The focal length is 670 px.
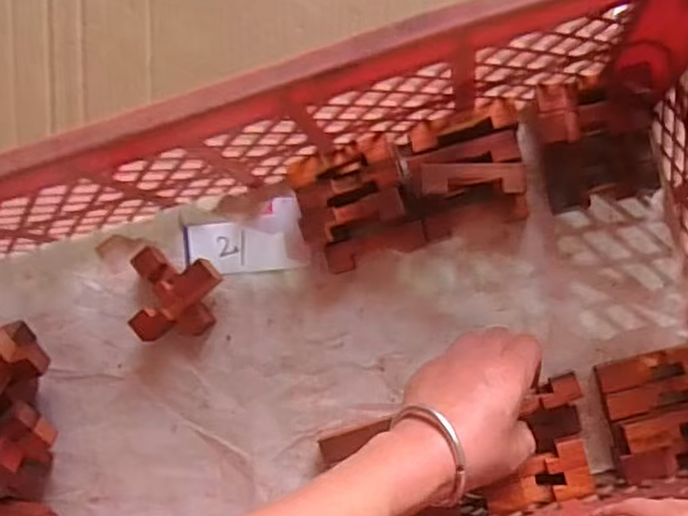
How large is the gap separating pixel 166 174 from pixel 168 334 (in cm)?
13.8

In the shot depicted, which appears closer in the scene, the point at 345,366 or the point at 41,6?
the point at 345,366

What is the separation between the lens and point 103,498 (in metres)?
0.57

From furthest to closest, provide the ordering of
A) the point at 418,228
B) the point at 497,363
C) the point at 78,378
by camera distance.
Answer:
the point at 78,378 → the point at 418,228 → the point at 497,363

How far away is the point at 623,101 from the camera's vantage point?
0.49 meters

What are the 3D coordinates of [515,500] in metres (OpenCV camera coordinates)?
(0.128, 0.181, 0.466)

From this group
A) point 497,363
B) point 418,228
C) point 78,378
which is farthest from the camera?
point 78,378

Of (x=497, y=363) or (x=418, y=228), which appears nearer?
(x=497, y=363)

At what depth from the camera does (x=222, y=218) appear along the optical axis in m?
0.57

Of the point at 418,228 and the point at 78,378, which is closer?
the point at 418,228

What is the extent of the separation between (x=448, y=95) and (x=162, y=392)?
330 millimetres

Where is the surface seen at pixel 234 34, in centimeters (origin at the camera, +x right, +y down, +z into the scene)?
(-8.7, -17.8, 59.4)

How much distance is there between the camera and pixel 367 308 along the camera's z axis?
54.1 centimetres

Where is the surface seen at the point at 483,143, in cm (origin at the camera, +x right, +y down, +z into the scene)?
(10.4, -8.0, 50.1)

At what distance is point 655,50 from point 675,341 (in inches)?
8.31

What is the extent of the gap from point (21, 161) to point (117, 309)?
0.629 feet

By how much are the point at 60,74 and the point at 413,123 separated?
32.1 cm

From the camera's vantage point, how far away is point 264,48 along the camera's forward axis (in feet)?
1.94

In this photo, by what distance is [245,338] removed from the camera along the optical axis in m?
0.56

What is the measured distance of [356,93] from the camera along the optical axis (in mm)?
440

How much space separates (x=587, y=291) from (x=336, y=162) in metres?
0.22

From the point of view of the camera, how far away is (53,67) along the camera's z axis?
0.63 meters

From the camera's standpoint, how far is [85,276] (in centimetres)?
59.0
